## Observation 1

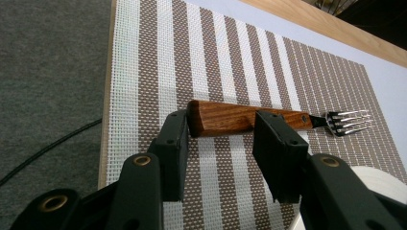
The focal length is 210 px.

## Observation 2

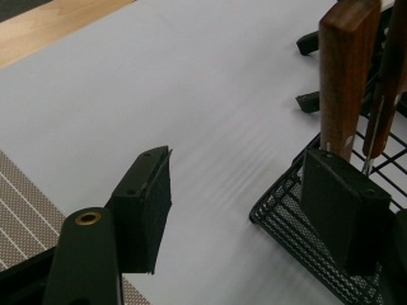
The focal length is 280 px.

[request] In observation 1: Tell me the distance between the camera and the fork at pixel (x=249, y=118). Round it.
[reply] approx. 10 cm
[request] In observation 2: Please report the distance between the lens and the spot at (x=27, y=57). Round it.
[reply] approx. 29 cm
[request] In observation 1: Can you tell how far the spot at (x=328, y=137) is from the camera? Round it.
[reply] approx. 18 cm
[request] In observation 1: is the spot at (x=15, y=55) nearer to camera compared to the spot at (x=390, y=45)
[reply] no
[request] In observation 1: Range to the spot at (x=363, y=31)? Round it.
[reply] approx. 37 cm
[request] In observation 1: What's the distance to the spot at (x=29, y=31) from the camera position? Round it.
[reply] approx. 73 cm
